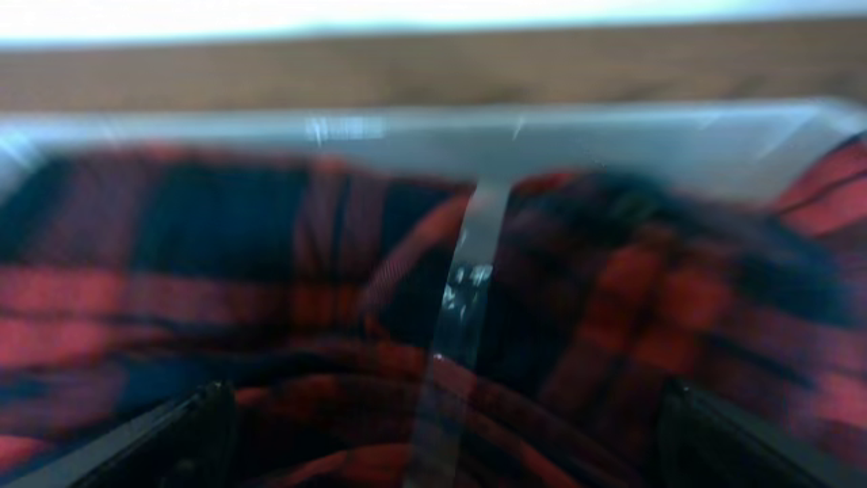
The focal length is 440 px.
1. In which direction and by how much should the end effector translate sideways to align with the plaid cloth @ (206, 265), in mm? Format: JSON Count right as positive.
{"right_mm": -72}
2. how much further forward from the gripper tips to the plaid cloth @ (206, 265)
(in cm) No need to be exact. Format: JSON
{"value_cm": 5}
